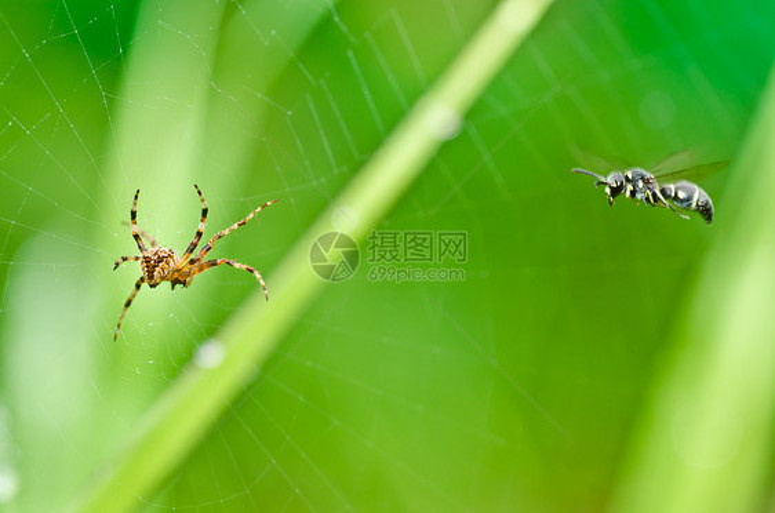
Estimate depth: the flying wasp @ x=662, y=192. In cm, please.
Around 11.7 centimetres
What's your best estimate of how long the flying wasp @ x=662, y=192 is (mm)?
Around 16 millimetres
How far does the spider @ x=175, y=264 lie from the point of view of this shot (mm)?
Around 116 millimetres
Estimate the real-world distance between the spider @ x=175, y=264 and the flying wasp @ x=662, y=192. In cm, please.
Around 5.6 centimetres
